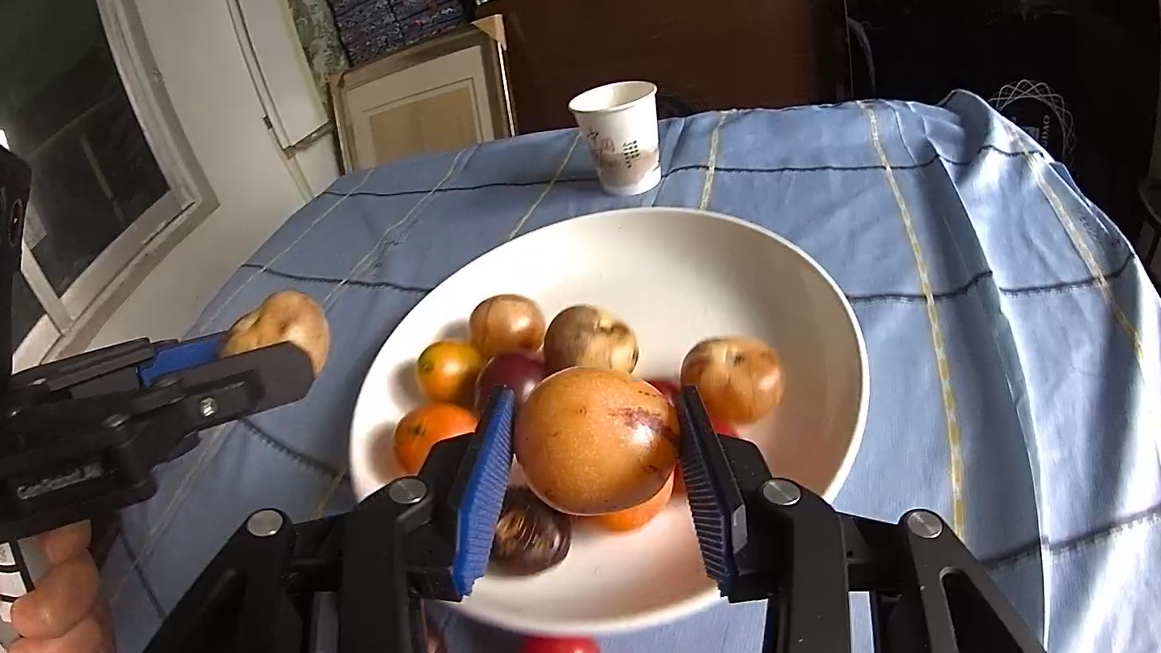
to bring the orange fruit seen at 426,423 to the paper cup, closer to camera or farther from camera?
farther
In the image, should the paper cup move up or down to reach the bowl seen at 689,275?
down
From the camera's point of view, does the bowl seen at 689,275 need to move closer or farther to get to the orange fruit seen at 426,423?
closer
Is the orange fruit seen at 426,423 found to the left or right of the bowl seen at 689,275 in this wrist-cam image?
left
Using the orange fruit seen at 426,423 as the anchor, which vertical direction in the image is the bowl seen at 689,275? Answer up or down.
up
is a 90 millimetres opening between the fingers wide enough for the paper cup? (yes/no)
yes
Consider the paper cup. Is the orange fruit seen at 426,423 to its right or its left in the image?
left
